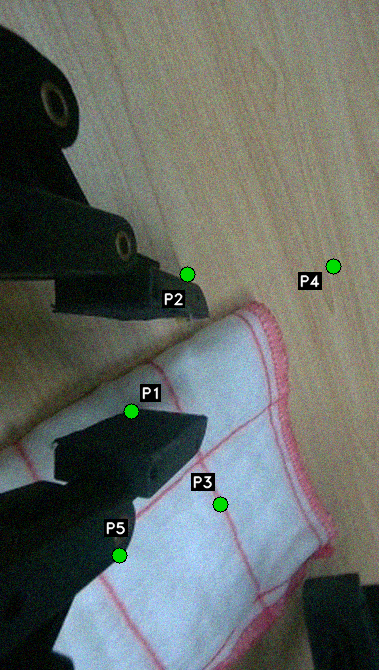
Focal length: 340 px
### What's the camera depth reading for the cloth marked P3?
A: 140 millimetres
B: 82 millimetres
A

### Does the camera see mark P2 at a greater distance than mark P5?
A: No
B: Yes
B

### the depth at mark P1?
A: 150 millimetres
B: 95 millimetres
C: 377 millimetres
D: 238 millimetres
B

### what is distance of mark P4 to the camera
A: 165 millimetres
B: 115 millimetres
A

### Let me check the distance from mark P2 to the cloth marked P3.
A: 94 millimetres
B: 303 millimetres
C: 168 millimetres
A

